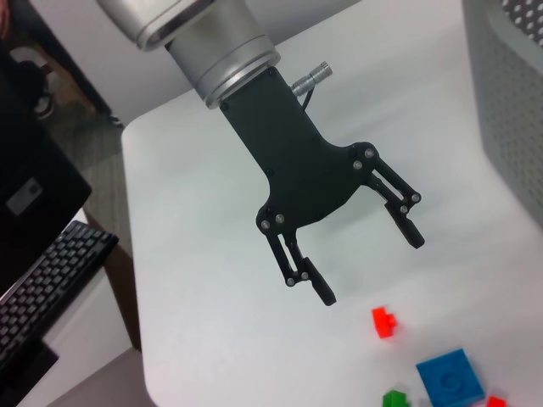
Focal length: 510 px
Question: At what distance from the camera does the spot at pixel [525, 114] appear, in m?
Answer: 0.307

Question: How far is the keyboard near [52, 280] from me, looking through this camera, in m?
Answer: 0.813

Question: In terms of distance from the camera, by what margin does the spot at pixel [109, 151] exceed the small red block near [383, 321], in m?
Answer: 1.714

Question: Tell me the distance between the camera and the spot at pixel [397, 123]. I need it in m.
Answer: 0.490

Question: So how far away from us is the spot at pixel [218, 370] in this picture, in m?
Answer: 0.396

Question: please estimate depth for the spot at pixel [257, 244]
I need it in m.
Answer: 0.461

